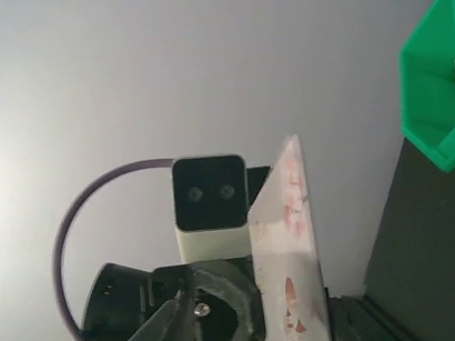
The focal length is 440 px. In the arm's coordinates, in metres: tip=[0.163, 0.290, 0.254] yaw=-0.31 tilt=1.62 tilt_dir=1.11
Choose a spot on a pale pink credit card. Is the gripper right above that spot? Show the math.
Pale pink credit card: at (287, 271)
Where the gripper would land: (306, 334)
Offset right in the picture ≈ 0.005 m, after correcting for the viewing angle (in raw pixels, the point is left of the landing spot)
Offset up in the picture ≈ 0.017 m
Picture right, in the arm's axes = (cos(yaw), sin(yaw)) = (cos(-0.31), sin(-0.31)) = (0.952, -0.305)
Picture up, in the arm's axes = (-sin(yaw), cos(yaw)) = (0.305, 0.952)
Move = offset right · picture right + offset up · picture up = 0.005 · (0.952, -0.305) + 0.017 · (0.305, 0.952) = (0.010, 0.015) m
Goal = tip + move = (0.163, 0.290) + (0.010, 0.015) = (0.173, 0.305) m
Length of the move = √(0.010² + 0.015²) = 0.018 m
Lined up (within 0.02 m)? 0.018 < 0.02, so yes
